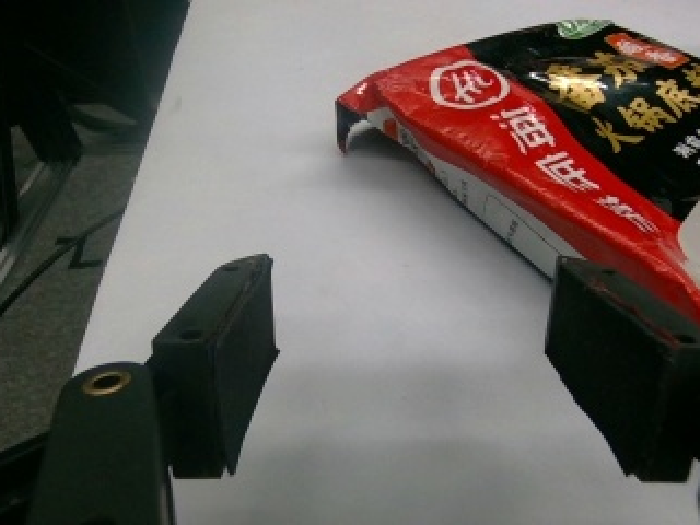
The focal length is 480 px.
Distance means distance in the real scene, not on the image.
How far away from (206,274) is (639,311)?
5.02 inches

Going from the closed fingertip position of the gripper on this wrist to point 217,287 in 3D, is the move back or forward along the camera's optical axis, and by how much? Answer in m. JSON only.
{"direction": "back", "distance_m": 0.027}

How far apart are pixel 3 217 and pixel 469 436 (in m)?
1.218

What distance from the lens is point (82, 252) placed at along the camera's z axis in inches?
40.72

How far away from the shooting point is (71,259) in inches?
40.23

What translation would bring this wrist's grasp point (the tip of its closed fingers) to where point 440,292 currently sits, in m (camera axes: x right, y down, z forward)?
(0.015, 0.002, 0.037)

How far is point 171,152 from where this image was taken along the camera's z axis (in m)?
0.205

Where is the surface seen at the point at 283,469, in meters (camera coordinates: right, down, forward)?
(-0.016, 0.050, 0.116)

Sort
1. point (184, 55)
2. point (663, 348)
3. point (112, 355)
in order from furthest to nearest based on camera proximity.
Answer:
point (184, 55), point (112, 355), point (663, 348)

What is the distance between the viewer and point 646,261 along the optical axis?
11.4cm

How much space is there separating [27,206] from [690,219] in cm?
130.3

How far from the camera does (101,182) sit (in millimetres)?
1187

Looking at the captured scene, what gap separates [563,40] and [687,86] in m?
0.052

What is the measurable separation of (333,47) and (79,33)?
1.185 metres

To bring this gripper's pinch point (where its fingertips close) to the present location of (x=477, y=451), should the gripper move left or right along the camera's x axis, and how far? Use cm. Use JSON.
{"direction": "right", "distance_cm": 1.8}

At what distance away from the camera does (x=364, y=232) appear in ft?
0.555

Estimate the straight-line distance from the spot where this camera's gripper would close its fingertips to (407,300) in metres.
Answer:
0.036

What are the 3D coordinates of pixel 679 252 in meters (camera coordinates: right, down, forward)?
(0.090, -0.003, 0.126)

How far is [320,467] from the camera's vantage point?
116 mm

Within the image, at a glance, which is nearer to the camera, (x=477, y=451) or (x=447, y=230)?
(x=477, y=451)

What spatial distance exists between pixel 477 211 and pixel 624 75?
0.087 m

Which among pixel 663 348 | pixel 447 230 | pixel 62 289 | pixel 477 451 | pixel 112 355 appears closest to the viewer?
pixel 663 348

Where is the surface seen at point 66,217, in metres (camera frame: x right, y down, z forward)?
(-0.648, -0.103, 1.106)

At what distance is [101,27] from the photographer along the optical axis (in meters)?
1.151

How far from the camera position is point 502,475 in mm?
113

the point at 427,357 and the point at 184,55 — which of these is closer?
the point at 427,357

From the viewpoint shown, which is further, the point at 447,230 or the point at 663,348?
the point at 447,230
